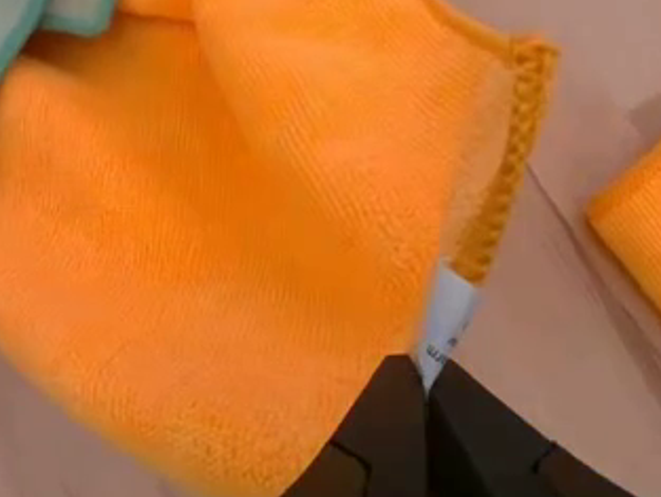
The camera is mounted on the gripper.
Q1. Okay, how far behind the spot at (516, 419) does the spot at (564, 303) sit?
A1. Just about 176 mm.

Q2. Okay, how far behind the spot at (482, 457) does the spot at (600, 206) sit?
A2. Just about 182 mm.

Q3. Okay, how far behind the spot at (410, 396) does the spot at (590, 119) sit?
A3. Just about 185 mm.

Q4. How far away from the viewer does the spot at (624, 263) sit?
A4. It's about 251 mm away.

